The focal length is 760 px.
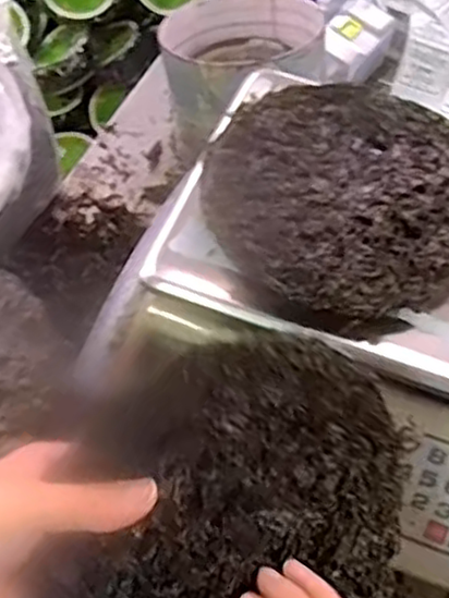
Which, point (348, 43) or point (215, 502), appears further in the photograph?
point (348, 43)

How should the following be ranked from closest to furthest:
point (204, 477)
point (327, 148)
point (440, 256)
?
point (204, 477), point (440, 256), point (327, 148)

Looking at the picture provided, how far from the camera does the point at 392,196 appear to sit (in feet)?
1.756

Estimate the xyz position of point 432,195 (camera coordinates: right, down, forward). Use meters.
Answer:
(0.146, -0.073, 0.532)

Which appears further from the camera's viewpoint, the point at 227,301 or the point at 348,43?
the point at 348,43

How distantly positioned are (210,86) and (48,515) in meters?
0.603

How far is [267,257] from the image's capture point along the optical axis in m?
0.509

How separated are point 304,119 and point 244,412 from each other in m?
0.302

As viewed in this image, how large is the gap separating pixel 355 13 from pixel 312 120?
1.626 feet

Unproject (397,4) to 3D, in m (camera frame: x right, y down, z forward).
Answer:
(0.234, -0.399, 1.034)

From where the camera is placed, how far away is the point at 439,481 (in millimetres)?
514

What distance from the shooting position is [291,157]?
556 mm

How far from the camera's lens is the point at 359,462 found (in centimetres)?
39.8

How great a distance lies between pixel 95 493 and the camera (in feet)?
1.062

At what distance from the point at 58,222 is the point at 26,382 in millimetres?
522

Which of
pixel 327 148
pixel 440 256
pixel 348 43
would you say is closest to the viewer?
pixel 440 256

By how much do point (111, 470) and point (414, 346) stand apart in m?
0.260

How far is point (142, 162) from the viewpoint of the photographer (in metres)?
0.986

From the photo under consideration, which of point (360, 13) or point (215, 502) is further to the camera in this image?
point (360, 13)

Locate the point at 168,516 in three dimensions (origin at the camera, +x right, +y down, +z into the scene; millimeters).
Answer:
(-26, 102, 350)

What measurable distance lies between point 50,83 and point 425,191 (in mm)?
1326

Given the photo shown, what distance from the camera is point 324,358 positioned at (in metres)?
0.368

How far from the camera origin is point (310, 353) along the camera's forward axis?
1.190ft
